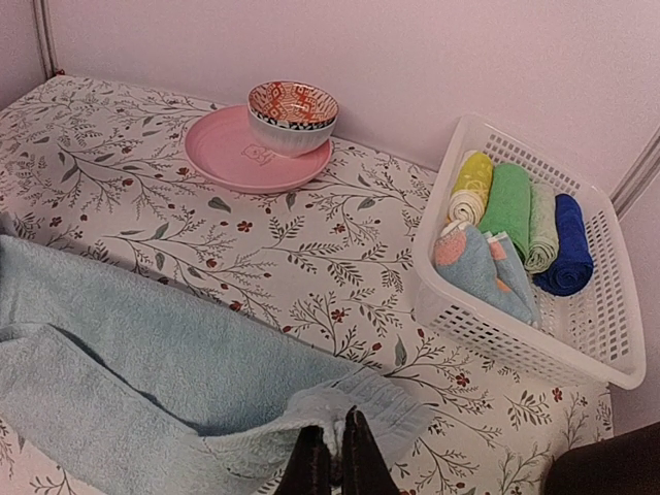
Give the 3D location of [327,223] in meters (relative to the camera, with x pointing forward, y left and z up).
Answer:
(0.406, 0.005, 0.025)

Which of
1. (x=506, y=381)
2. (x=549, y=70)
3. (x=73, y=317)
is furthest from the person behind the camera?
(x=549, y=70)

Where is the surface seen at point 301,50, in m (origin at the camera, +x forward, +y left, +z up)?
(0.465, 0.045, 0.289)

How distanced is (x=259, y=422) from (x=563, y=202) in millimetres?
472

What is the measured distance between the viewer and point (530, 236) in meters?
0.380

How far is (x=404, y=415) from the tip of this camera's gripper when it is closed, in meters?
0.202

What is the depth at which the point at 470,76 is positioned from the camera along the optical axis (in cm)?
42.6

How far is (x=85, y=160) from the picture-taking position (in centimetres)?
39.8

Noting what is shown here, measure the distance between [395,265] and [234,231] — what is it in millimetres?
180

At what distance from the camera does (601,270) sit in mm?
355

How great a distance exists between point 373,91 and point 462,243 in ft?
0.917

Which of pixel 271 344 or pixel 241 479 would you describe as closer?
pixel 241 479

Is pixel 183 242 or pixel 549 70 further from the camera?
pixel 549 70

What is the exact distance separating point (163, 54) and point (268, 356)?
1.809ft

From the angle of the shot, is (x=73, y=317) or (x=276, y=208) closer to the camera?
(x=73, y=317)

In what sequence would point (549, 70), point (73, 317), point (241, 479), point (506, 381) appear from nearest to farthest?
1. point (241, 479)
2. point (73, 317)
3. point (506, 381)
4. point (549, 70)

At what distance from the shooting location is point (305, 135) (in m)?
0.406

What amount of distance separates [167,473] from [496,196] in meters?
0.447

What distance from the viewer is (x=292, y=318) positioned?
31.9 centimetres

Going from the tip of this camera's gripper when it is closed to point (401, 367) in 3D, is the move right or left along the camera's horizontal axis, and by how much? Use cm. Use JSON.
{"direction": "right", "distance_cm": 6.3}

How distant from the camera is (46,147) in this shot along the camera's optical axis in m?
0.401

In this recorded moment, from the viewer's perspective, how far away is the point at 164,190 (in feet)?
1.284

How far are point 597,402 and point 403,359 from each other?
26.3cm

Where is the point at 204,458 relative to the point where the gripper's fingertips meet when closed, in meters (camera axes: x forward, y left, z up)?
(0.120, 0.095, -0.104)

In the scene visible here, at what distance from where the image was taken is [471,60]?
0.410 m

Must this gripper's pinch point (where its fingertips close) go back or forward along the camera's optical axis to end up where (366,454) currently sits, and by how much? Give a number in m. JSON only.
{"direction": "back", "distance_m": 0.025}

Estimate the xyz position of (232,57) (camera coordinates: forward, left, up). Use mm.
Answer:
(495, 160, 302)
